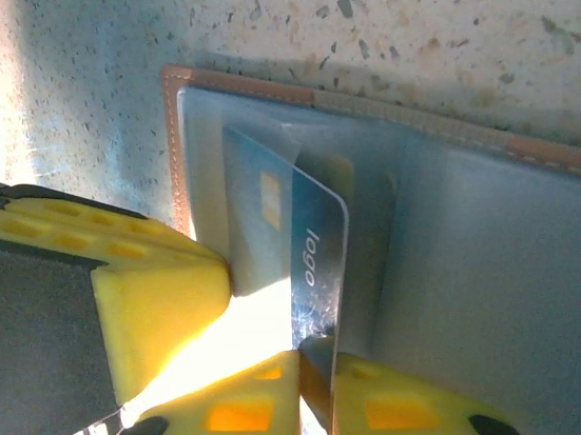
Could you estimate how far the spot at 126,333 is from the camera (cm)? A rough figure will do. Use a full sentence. The spot at 126,333 lies at roughly 9cm from the camera.
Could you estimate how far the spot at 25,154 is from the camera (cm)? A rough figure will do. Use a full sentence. The spot at 25,154 lies at roughly 29cm from the camera.
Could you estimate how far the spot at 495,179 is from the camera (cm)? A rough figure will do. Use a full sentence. The spot at 495,179 lies at roughly 7cm from the camera.
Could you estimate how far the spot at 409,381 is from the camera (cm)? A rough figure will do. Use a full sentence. The spot at 409,381 lies at roughly 7cm from the camera.
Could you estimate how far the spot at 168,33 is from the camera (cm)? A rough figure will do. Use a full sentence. The spot at 168,33 lies at roughly 13cm from the camera.
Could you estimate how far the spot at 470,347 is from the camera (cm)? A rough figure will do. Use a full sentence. The spot at 470,347 lies at roughly 8cm from the camera.
